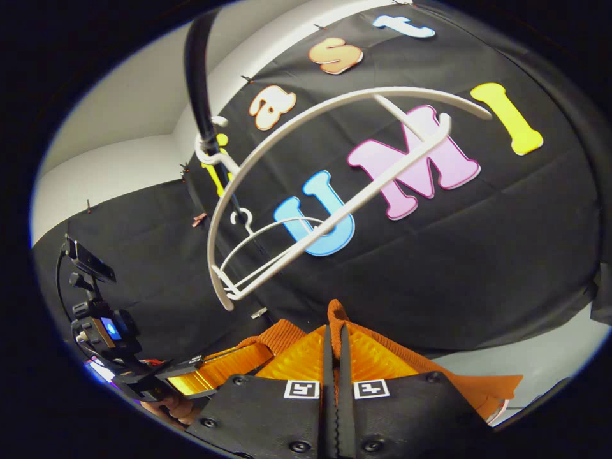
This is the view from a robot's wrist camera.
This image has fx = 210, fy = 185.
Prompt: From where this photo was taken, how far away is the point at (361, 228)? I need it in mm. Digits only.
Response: 644

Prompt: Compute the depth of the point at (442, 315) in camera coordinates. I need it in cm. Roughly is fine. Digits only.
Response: 56

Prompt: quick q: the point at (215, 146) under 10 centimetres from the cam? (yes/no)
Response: no

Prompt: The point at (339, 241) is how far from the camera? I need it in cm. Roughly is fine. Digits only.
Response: 70

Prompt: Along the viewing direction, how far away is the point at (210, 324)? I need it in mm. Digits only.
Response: 1061

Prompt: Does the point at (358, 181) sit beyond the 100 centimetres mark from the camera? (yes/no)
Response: no

